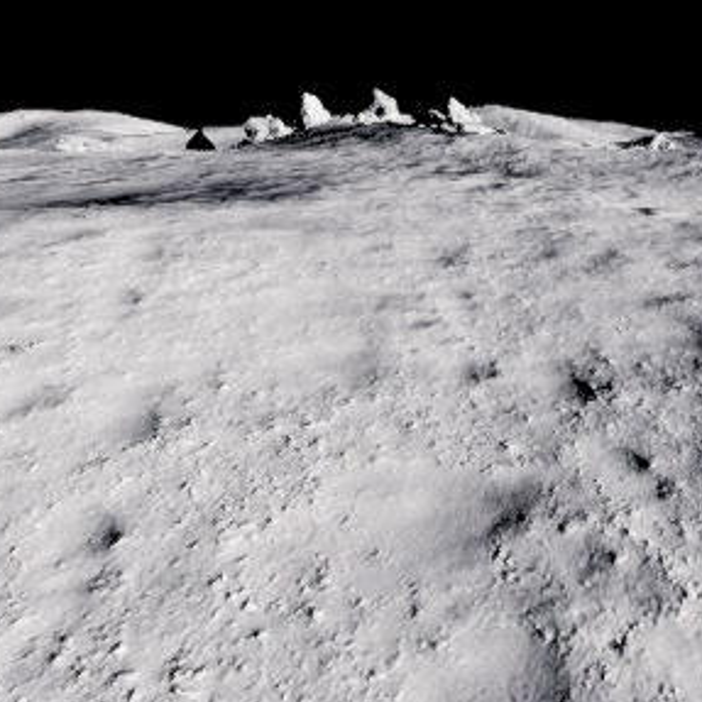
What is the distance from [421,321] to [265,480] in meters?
3.56

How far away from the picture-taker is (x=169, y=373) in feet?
26.1

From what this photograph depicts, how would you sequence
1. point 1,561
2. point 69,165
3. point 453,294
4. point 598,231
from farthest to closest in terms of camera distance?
point 69,165 > point 598,231 > point 453,294 > point 1,561

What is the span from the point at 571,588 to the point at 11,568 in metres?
3.56

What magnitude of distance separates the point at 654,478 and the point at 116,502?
13.5 feet

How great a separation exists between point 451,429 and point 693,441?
2.15 m

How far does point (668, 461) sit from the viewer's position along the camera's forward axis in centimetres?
665

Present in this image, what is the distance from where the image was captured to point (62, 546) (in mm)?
5737

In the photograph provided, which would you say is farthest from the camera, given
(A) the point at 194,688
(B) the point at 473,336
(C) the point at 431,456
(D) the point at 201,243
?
(D) the point at 201,243

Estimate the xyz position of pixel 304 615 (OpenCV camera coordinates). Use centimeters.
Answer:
(-24, 154, 525)

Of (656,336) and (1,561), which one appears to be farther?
(656,336)

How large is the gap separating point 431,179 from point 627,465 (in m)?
16.7

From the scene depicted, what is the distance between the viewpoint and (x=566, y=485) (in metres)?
6.36

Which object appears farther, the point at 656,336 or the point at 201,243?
the point at 201,243

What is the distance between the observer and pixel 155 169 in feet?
84.8

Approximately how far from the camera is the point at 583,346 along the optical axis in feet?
29.4

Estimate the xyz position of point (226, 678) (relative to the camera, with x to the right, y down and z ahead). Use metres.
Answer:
(-0.65, 1.73, 4.86)

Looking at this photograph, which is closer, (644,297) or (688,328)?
(688,328)

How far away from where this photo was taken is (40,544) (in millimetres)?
5754

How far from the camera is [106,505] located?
613 cm

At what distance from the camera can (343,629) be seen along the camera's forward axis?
5.12 meters

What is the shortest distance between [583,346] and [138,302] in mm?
5180

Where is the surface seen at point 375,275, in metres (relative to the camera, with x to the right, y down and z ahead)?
(0.37, -1.09, 10.72)
